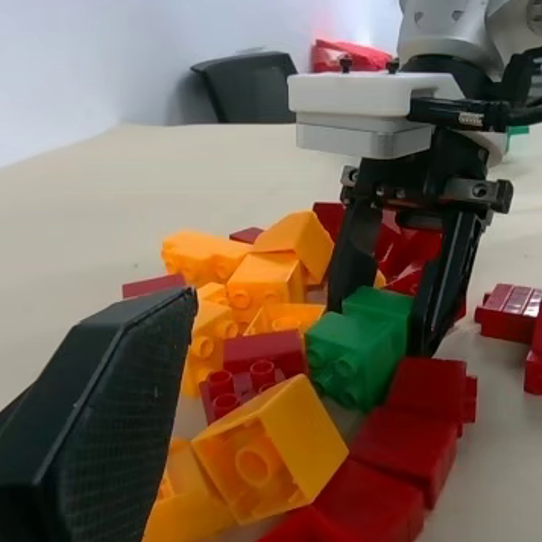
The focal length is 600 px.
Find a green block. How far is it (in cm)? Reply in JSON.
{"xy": [351, 354], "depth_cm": 22.7}
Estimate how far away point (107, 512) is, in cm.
6.7
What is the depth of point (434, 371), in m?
0.228
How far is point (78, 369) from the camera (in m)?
0.069
